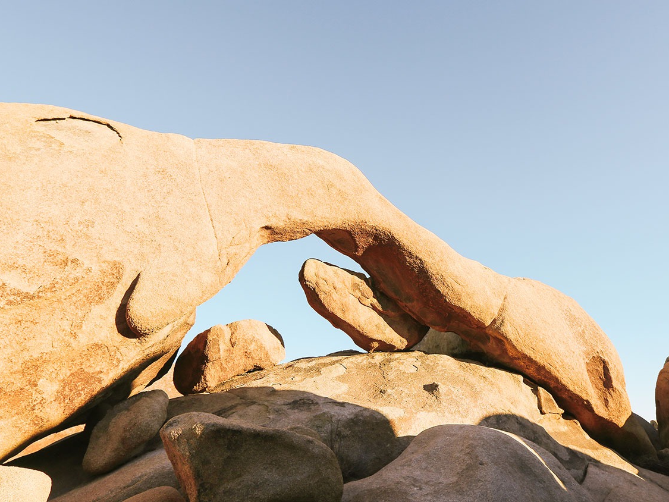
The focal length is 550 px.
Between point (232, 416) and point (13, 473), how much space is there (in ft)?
5.84

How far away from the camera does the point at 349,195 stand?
5706mm

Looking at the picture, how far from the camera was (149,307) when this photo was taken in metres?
4.27

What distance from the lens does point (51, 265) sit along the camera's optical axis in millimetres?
4043

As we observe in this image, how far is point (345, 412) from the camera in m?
4.84

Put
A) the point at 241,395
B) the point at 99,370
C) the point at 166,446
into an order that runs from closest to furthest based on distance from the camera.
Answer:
1. the point at 166,446
2. the point at 99,370
3. the point at 241,395

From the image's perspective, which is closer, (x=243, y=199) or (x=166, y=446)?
(x=166, y=446)

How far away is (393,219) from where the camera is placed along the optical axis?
5936 millimetres

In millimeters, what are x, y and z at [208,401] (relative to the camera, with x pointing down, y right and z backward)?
(1400, -1165, -5152)

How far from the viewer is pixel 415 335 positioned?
6.64 m

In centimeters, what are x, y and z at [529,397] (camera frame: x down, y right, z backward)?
(168, 225, -620)

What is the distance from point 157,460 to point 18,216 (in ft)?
6.61

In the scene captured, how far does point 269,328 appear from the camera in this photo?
624cm

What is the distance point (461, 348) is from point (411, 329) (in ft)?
2.54

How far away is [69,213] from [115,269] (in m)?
0.52

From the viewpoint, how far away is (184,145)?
5.13 meters

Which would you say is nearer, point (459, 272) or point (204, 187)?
point (204, 187)

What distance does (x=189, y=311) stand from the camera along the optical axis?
179 inches

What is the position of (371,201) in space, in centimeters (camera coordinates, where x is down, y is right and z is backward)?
(-52, 41, -585)

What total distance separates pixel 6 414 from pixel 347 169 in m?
3.71

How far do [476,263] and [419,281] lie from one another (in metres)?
0.97

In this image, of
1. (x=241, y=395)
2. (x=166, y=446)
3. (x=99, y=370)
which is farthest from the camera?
(x=241, y=395)

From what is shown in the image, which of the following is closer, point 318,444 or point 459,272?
point 318,444
